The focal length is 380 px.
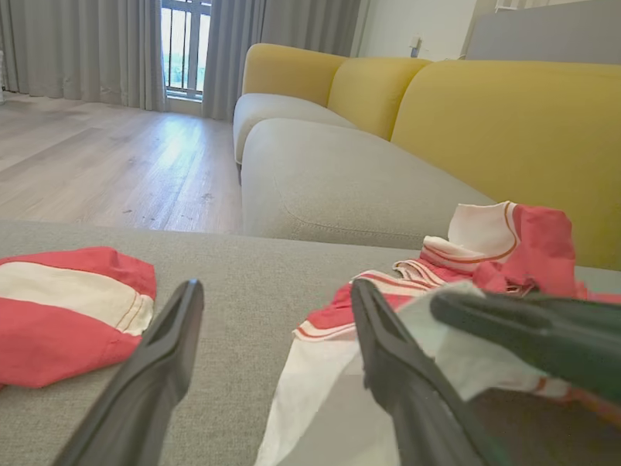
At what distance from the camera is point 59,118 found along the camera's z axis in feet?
8.093

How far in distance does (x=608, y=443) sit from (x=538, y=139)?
827 mm

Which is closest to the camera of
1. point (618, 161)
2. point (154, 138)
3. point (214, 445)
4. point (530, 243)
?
point (214, 445)

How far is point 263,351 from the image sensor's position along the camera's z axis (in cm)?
24.3

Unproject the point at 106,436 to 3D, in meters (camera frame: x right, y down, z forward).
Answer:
(-0.033, 0.033, 0.056)

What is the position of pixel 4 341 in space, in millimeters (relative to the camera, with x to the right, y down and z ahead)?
(-162, 57, 180)

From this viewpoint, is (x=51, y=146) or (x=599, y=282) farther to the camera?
(x=51, y=146)

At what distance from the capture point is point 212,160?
2166mm

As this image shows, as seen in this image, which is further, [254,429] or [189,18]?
[189,18]

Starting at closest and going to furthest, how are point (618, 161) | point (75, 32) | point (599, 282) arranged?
point (599, 282) → point (618, 161) → point (75, 32)

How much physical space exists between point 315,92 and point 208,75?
122.1cm

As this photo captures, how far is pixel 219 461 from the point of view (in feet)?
0.559

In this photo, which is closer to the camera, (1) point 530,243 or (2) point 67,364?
(2) point 67,364

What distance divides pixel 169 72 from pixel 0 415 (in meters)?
3.823

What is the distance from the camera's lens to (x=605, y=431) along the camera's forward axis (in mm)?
238

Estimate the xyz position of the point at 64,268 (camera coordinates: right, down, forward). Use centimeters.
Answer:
(-17.1, 2.4, 24.7)

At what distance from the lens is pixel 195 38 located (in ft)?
11.172

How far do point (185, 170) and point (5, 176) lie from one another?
759 millimetres

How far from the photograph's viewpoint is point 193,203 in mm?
1507

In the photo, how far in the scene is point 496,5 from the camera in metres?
1.756

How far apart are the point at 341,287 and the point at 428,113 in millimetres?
1246

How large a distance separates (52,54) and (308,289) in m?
3.825

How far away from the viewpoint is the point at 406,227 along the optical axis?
0.667 metres
